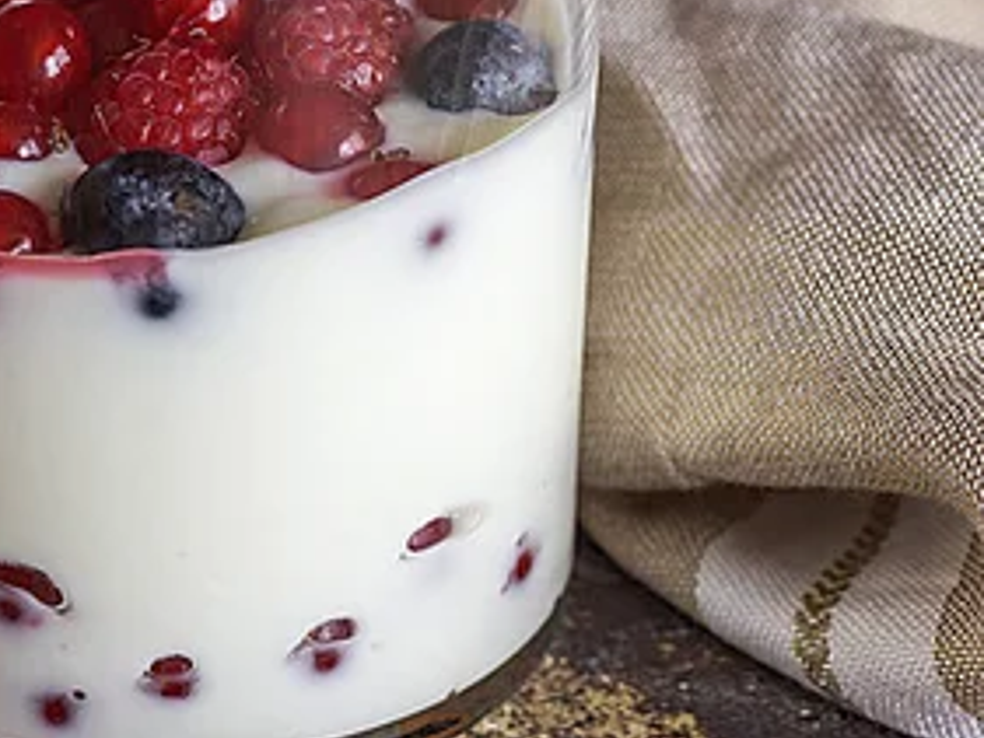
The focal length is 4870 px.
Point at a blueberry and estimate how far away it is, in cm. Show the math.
Position in the image: (148, 204)
Opposite edges: (64, 208), (239, 201)
Apparent size = sqrt((239 - 64)^2 + (208 - 201)^2) = 175 px
Physical size: about 1.5 cm
Depth = focal length * physical size / apparent size = 4870 * 1.5 / 175 = 41.7 cm
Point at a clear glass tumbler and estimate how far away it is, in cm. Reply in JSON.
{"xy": [155, 159], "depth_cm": 40.9}
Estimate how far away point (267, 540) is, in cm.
42.6
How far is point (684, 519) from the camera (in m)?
0.469
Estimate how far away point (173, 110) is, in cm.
41.1
